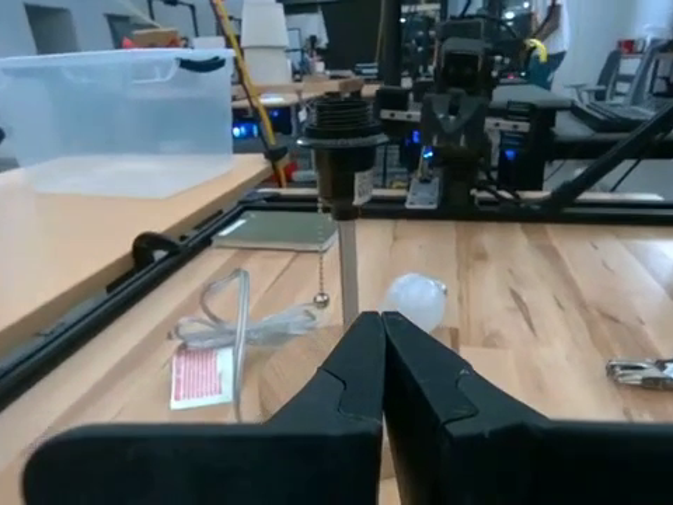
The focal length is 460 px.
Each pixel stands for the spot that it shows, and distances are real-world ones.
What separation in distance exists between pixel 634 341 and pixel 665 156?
794 millimetres

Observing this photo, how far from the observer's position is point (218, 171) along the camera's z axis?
1.021 meters

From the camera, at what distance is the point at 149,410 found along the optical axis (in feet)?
1.158

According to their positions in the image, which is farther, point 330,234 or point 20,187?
point 20,187

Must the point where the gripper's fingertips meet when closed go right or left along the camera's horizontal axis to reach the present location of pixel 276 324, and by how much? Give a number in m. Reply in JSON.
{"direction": "left", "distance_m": 0.063}

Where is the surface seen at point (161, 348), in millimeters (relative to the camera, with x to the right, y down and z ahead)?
(-165, 91, 431)

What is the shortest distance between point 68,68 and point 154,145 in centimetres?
19.2

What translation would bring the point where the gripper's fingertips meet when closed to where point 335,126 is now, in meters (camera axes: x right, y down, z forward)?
(-0.012, -0.088, 0.139)

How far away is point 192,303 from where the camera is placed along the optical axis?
1.676 ft

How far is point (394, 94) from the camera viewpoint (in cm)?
53.7

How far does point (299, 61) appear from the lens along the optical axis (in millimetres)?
2801

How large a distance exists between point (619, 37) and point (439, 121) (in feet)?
16.491

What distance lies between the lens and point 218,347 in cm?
42.1

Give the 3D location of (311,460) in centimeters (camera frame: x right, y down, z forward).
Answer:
(-0.2, 1.6, 3.4)

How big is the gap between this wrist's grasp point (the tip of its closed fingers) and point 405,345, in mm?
26

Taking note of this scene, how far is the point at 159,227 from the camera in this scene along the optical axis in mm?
712

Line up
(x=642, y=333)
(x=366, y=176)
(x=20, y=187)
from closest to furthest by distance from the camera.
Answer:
(x=366, y=176) < (x=642, y=333) < (x=20, y=187)

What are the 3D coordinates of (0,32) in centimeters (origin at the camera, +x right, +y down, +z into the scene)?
(-370.3, -242.0, 503.4)

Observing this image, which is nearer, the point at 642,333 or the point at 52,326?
the point at 642,333

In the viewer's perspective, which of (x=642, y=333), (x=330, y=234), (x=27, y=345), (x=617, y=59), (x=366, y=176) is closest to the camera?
(x=366, y=176)

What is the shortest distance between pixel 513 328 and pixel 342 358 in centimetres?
39.3

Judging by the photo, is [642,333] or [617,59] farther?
[617,59]

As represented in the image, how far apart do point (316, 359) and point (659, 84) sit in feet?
18.018

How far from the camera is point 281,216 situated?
0.741 meters

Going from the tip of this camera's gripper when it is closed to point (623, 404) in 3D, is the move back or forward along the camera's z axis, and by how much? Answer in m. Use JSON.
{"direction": "forward", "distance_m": 0.219}

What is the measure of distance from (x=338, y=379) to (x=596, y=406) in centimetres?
33.5

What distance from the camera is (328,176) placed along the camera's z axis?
25.9 centimetres
